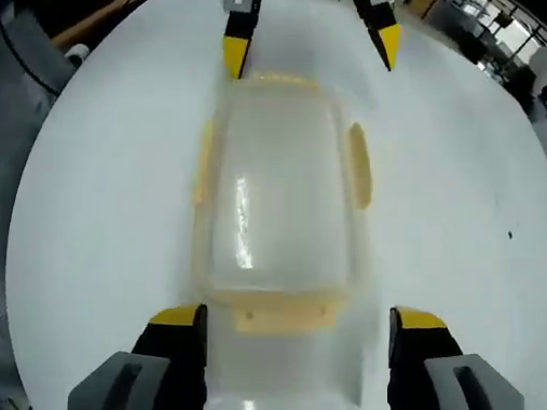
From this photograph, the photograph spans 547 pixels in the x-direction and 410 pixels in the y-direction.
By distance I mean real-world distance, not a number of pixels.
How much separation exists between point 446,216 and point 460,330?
10.6 cm

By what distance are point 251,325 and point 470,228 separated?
21.4cm

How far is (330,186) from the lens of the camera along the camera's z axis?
0.157 meters

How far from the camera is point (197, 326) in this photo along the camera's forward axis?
0.278 ft

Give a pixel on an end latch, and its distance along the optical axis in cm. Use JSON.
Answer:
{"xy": [278, 318], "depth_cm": 12.3}

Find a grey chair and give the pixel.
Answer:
(3, 43)

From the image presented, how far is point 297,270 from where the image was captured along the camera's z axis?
5.28 inches

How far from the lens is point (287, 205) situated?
148mm

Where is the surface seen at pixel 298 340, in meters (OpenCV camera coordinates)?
(0.013, 0.081, 0.119)

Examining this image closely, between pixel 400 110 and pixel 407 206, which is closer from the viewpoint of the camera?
pixel 407 206

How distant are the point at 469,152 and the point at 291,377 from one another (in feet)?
0.988

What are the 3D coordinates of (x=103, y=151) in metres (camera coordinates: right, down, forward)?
(-0.143, -0.045, 0.148)

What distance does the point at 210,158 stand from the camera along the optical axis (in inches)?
6.08

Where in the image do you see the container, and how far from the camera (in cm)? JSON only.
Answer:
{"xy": [278, 194], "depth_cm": 15.0}

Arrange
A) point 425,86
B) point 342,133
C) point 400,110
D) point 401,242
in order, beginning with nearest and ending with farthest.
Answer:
point 401,242, point 342,133, point 400,110, point 425,86

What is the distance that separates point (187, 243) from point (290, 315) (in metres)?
0.076

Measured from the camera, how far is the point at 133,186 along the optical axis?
0.141 m

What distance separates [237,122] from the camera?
168 millimetres

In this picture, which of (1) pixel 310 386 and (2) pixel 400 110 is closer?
(1) pixel 310 386

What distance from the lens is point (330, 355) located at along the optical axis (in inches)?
4.60
